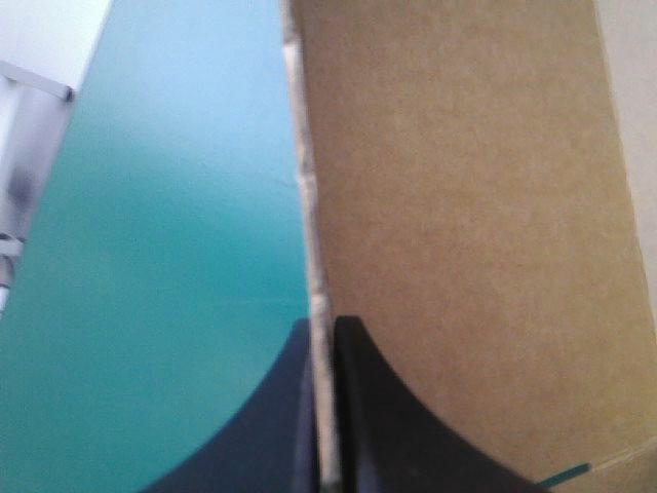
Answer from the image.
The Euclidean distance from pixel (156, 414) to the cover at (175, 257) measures 5 in.
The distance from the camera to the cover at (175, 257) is 16 in.
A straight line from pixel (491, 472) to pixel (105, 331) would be 17 in long.
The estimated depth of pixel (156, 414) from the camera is 16 in.
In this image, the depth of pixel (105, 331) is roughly 17 in.
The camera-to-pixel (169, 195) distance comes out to 16 in.
